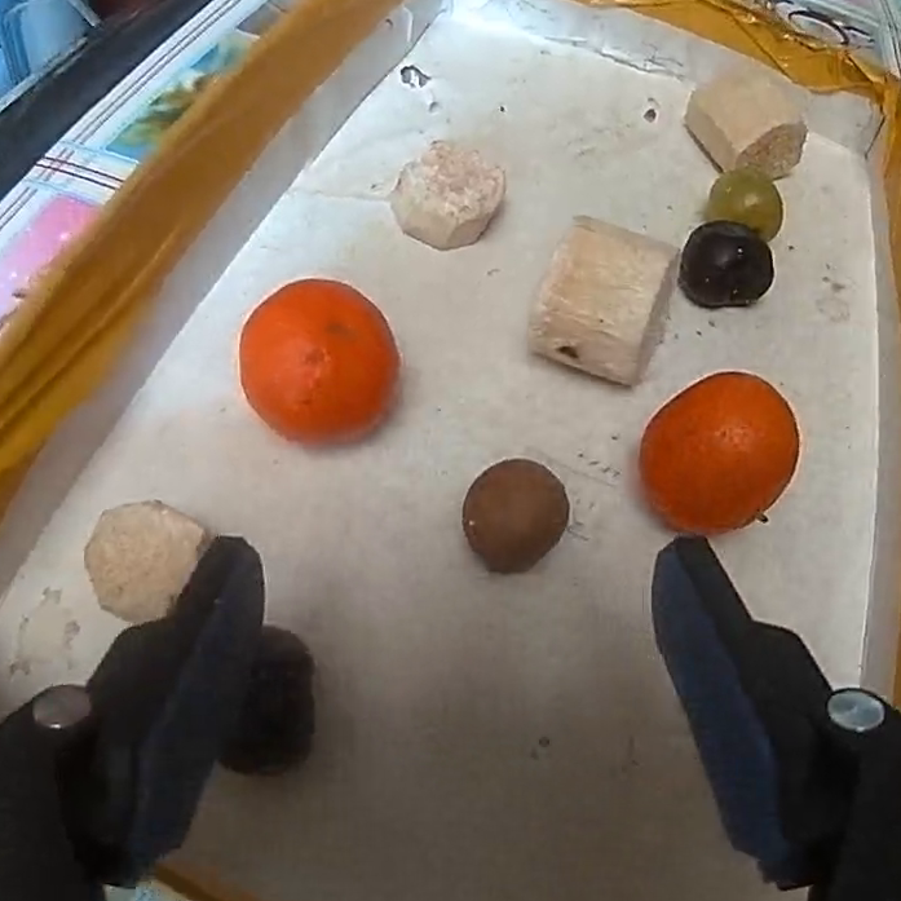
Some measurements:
If the image's left-right axis were kept as is, which side of the small brown round fruit at (513, 513) would the dark round fruit at (728, 268) be on: left or right? Right
Which of the small brown round fruit at (513, 513) or the dark round fruit at (728, 268) survives longer if the picture is cropped upward from its bottom? The dark round fruit
For an observer opposite the camera and looking at it, does the small brown round fruit at (513, 513) appear to the right of the dark round fruit at (728, 268)? Yes
